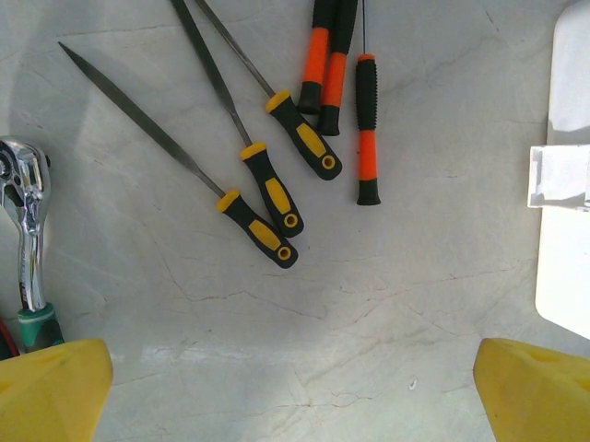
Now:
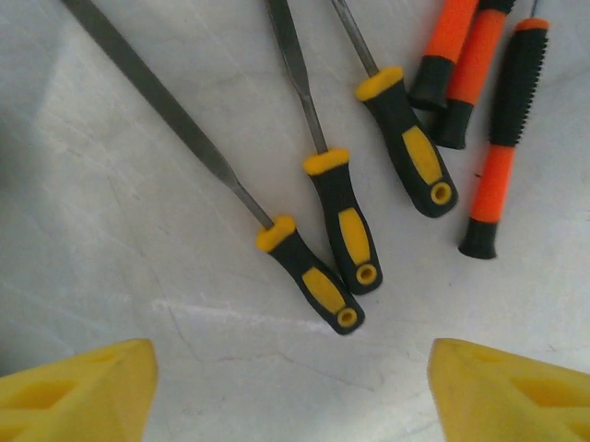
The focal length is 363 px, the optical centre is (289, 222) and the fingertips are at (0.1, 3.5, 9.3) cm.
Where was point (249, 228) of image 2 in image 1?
[211, 200]
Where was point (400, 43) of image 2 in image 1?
[287, 77]
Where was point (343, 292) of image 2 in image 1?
[278, 235]
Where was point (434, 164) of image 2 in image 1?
[320, 144]
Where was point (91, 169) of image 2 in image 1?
[109, 172]
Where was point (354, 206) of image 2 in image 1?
[274, 176]
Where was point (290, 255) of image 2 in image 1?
[238, 213]
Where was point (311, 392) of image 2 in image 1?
[274, 322]
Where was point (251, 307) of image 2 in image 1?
[220, 257]
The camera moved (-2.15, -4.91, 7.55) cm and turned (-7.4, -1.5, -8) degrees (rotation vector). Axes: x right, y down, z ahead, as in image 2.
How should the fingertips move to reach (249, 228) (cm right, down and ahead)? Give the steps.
In image 1: (211, 200)
Lens distortion: small
With the camera's turn undone = (211, 200) rotated by (7.4, 1.5, 8) degrees = (227, 142)
Shift in y = 142 − 228 = -86 px
Pixels from centre = 142 − 222 = -80 px
Depth = (focal length × move down − pixels from centre × move ahead) ÷ shift = (363 × (-4.91) − (-80) × 7.55) ÷ (-86) = (-1782.33 − (-604)) ÷ (-86) = -1178.33 ÷ (-86) = 13.7 cm
Right of the camera = (x − centre x) × depth ÷ focal length = (249 − 289) × 13.7 ÷ 363 = -1.5 cm
Down from the camera = (y − centre y) × depth ÷ focal length = (228 − 222) × 13.7 ÷ 363 = 0.2 cm
From the fingertips = (right, down, depth) − fingertips = (-1.5, 0.2, 13.7) − (0.1, 3.5, 9.3) = (-1.6, -3.3, 4.4) cm
Would the fingertips close on that exact spot? no
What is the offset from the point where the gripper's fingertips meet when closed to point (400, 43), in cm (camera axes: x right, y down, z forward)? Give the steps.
In image 1: (287, 77)
Lens distortion: small
With the camera's turn undone = (287, 77) rotated by (7.4, 1.5, 8) degrees = (322, 21)
Shift in x = 322 − 400 = -78 px
Pixels from centre = 322 − 289 = 33 px
Depth = (focal length × move right − pixels from centre × move ahead) ÷ shift = (363 × (-2.15) − 33 × 7.55) ÷ (-78) = (-780.45 − 249.15) ÷ (-78) = -1029.6 ÷ (-78) = 13.2 cm
Right of the camera = (x − centre x) × depth ÷ focal length = (400 − 289) × 13.2 ÷ 363 = 4.0 cm
Down from the camera = (y − centre y) × depth ÷ focal length = (43 − 222) × 13.2 ÷ 363 = -6.5 cm
From the fingertips = (right, down, depth) − fingertips = (4.0, -6.5, 13.2) − (0.1, 3.5, 9.3) = (3.9, -10.0, 3.9) cm
Would the fingertips close on that exact spot? no
